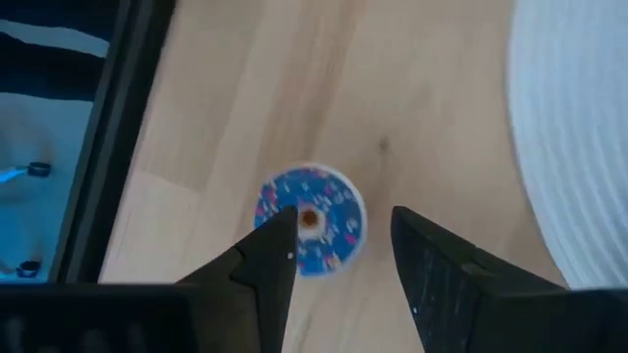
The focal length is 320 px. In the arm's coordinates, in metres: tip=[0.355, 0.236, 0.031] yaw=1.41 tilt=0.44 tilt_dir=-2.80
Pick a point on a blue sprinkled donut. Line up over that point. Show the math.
Blue sprinkled donut: pixel (311, 218)
Going straight down, the gripper lands at: (345, 230)
Offset right in the image: about -0.011 m
Offset up in the image: about 0.004 m
Image right, in the arm's axes = (cos(yaw), sin(yaw)) = (cos(1.41), sin(1.41)) = (0.160, 0.987)
Image up, in the arm's axes = (-sin(yaw), cos(yaw)) = (-0.987, 0.160)
Move = offset right * image right + offset up * image up = -0.011 * (0.160, 0.987) + 0.004 * (-0.987, 0.160) = (-0.006, -0.010) m
Target = tip + move = (0.355, 0.236) + (-0.006, -0.010) = (0.349, 0.226) m
Length of the move = sqrt((-0.006)^2 + (-0.010)^2) = 0.012 m
Lined up already (within 0.02 m)? 0.012 < 0.02, so yes
